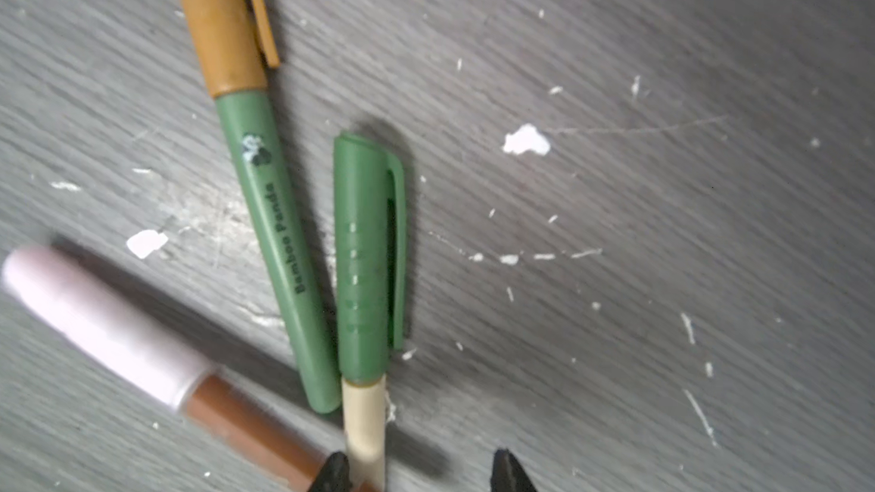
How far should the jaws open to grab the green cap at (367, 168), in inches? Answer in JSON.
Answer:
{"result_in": 0.7}
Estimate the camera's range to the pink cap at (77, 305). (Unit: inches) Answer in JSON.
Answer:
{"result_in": 4.2}
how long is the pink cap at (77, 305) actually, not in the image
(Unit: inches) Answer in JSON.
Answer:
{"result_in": 2.4}
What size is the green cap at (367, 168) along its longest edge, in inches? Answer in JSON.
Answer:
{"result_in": 2.3}
